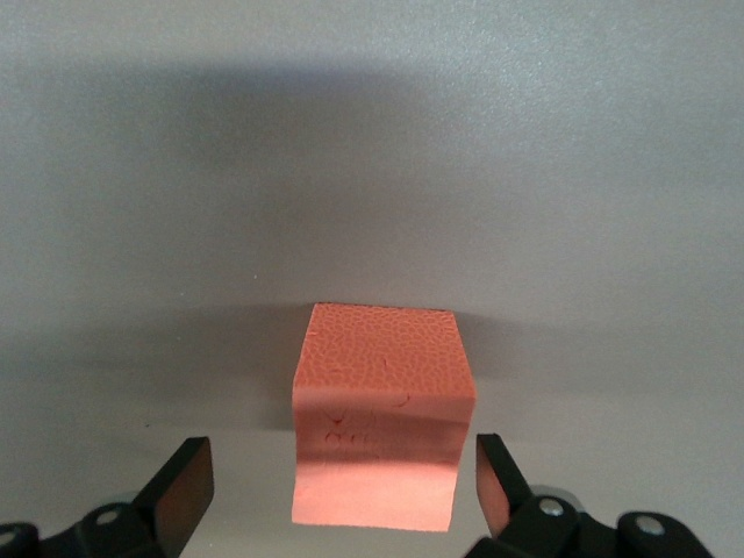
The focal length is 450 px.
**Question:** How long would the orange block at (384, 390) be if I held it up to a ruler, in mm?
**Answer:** 81 millimetres.

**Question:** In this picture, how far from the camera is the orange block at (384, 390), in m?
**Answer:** 0.139 metres.

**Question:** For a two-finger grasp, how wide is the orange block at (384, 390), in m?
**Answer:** 0.055 metres.

